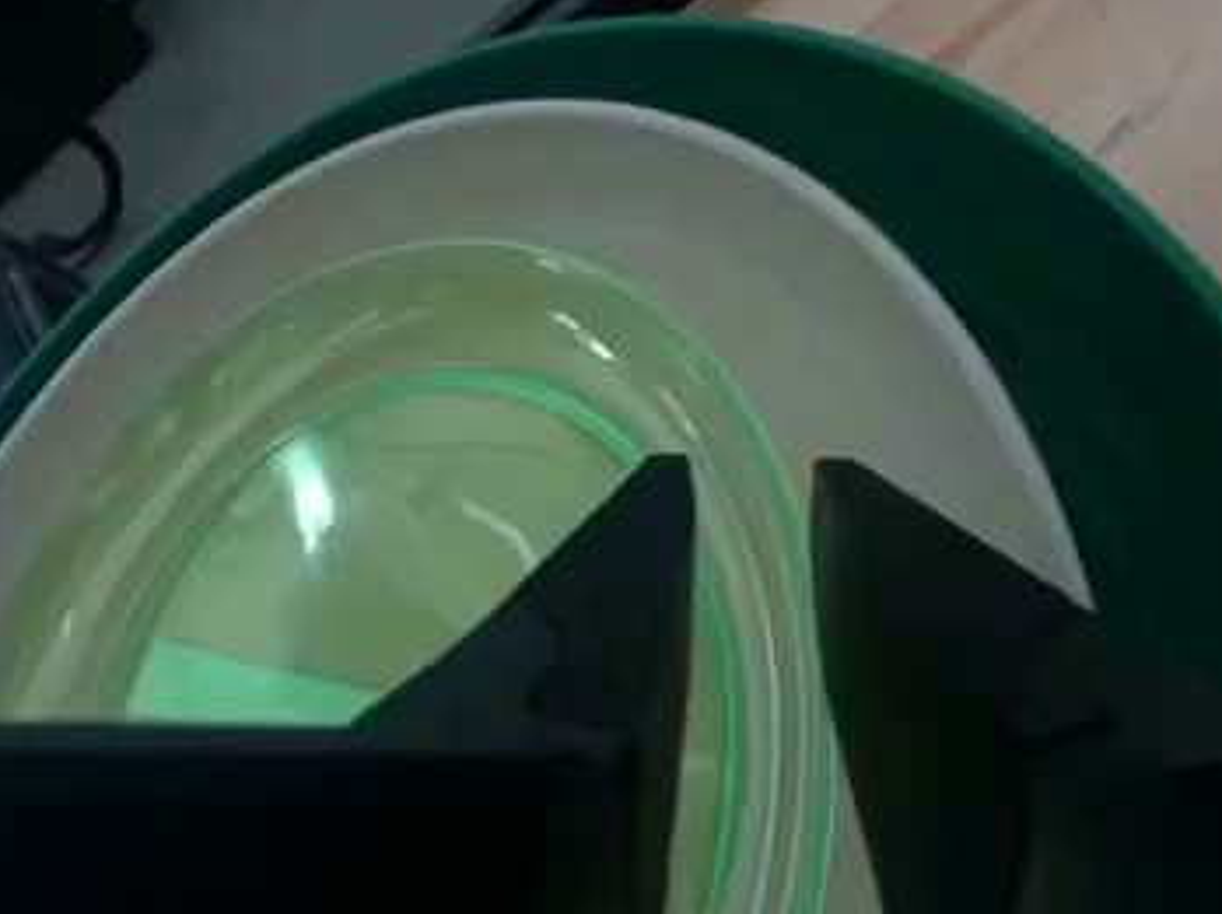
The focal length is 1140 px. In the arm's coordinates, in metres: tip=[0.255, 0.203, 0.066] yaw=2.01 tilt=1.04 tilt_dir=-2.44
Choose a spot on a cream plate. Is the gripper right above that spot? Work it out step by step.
Cream plate: pixel (940, 435)
Where the gripper would land: (940, 737)
Gap right in the image ≈ 0.016 m
Gap up in the image ≈ 0.013 m
Image right, in the arm's axes = (cos(yaw), sin(yaw)) = (cos(2.01), sin(2.01)) = (-0.425, 0.905)
Image up, in the arm's axes = (-sin(yaw), cos(yaw)) = (-0.905, -0.425)
Move = gap right × image right + gap up × image up = 0.016 × (-0.425, 0.905) + 0.013 × (-0.905, -0.425) = (-0.019, 0.009) m
Target = tip + move = (0.255, 0.203) + (-0.019, 0.009) = (0.236, 0.212) m
Length of the move = √((-0.019)² + 0.009²) = 0.021 m
Lined up (within 0.02 m)? 0.021 ≥ 0.02, so no
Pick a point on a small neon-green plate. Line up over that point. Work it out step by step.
Small neon-green plate: pixel (418, 509)
Where the gripper would land: (940, 737)
Gap right in the image ≈ -0.070 m
Gap up in the image ≈ 0.034 m
Image right, in the arm's axes = (cos(yaw), sin(yaw)) = (cos(2.01), sin(2.01)) = (-0.425, 0.905)
Image up, in the arm's axes = (-sin(yaw), cos(yaw)) = (-0.905, -0.425)
Move = gap right × image right + gap up × image up = -0.070 × (-0.425, 0.905) + 0.034 × (-0.905, -0.425) = (-0.001, -0.078) m
Target = tip + move = (0.255, 0.203) + (-0.001, -0.078) = (0.254, 0.125) m
Length of the move = √((-0.001)² + (-0.078)²) = 0.078 m
Lined up already (within 0.02 m)? 0.078 ≥ 0.02, so no
